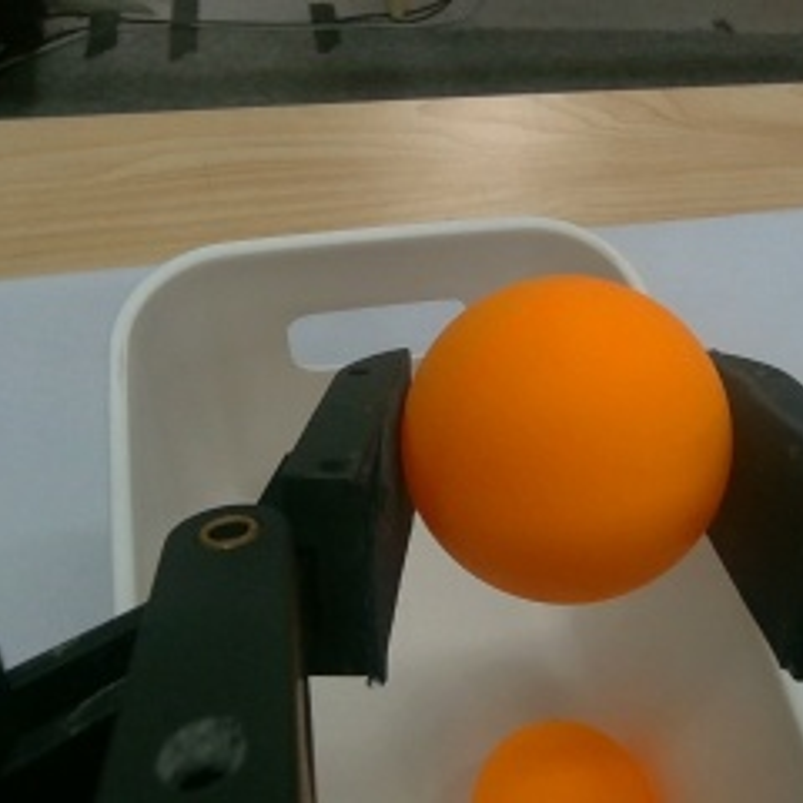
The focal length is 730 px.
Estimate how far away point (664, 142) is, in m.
0.343
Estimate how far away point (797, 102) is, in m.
0.370
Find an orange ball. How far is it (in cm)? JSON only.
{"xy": [567, 426], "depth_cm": 8.2}
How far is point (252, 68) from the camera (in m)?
1.357
